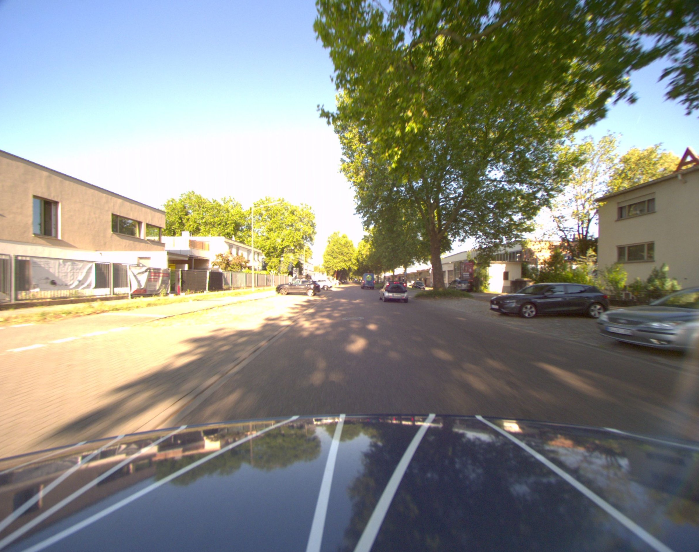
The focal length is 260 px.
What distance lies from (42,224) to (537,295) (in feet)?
86.2

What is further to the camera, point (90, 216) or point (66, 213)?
point (90, 216)

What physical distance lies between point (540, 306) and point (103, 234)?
27.0 meters

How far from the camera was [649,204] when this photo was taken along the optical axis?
18.7 meters

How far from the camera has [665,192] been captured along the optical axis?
686 inches

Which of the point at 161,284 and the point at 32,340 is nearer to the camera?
the point at 32,340

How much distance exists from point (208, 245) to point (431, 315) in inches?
1389

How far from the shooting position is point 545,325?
9177mm

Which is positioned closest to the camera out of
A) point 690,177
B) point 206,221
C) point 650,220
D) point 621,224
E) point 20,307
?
point 20,307

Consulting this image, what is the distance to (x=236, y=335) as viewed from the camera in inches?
300

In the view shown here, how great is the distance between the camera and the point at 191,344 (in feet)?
21.5

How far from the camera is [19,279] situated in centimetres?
1006

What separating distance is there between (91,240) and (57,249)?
225cm

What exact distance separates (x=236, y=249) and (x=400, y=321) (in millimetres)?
38215

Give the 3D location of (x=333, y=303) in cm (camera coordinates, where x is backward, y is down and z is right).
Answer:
(-1888, 198, -117)

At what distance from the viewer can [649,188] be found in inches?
721

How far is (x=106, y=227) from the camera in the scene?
19.0m

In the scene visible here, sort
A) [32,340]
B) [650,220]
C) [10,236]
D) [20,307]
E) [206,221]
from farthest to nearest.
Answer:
1. [206,221]
2. [650,220]
3. [10,236]
4. [20,307]
5. [32,340]

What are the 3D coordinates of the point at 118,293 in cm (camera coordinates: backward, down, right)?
(-1464, 100, -1314)

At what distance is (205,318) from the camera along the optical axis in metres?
10.3

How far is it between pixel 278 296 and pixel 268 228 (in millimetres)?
34885

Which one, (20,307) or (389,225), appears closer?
(20,307)

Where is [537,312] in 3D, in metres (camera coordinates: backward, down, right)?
(-10.77, 1.47, 7.50)
